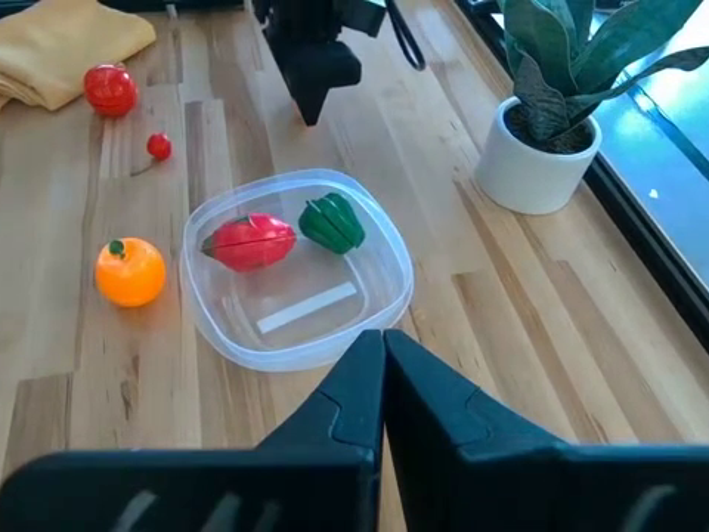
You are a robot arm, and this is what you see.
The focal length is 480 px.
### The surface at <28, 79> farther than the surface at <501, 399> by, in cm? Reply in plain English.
The gap is 14.5 centimeters.

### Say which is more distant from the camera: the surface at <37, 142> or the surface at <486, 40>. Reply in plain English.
the surface at <486, 40>

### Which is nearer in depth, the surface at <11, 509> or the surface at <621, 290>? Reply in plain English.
Looks like the surface at <11, 509>.

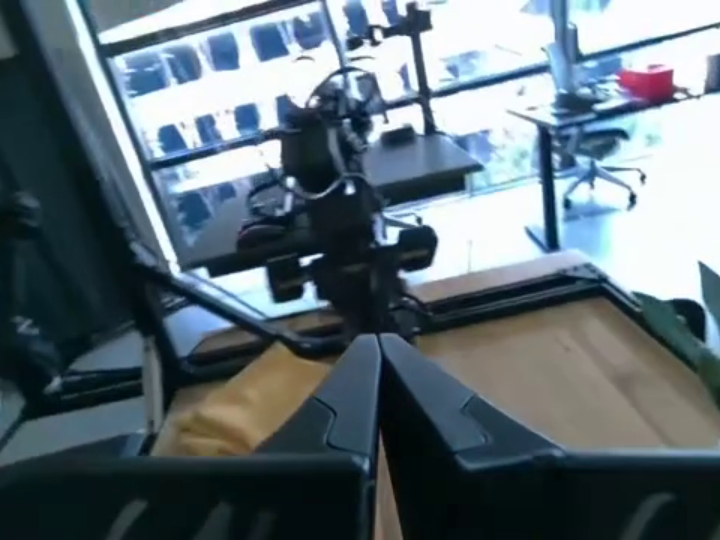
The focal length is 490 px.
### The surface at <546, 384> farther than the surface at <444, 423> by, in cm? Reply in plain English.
The gap is 58.1 centimeters.

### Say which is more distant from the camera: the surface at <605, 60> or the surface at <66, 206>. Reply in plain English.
the surface at <605, 60>

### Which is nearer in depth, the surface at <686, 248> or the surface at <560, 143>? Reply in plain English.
Looks like the surface at <686, 248>.

